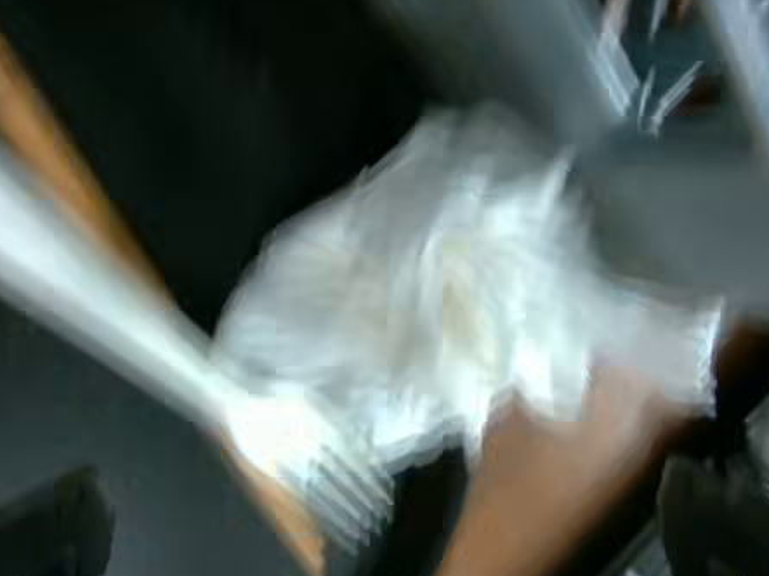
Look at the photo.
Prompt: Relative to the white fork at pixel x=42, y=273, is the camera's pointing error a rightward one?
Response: yes

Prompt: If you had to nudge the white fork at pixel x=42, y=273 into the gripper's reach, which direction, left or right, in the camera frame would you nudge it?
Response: right

